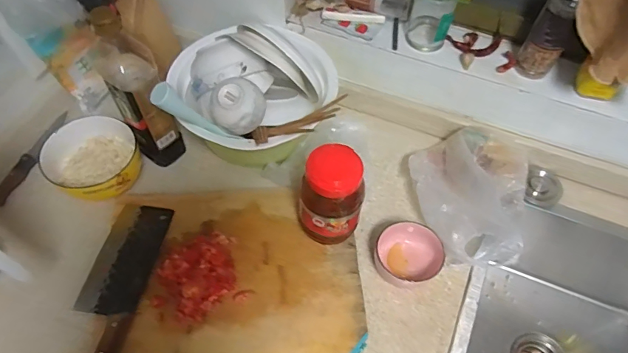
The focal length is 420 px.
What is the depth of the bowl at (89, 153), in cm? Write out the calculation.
Endpoints: (38, 158), (142, 158)
Real size: about 17.7 cm
Size in the image = 142 - 38 = 104 px
Distance = focal length * real size / size in the image = 420 * 17.7 / 104 = 71.5 cm
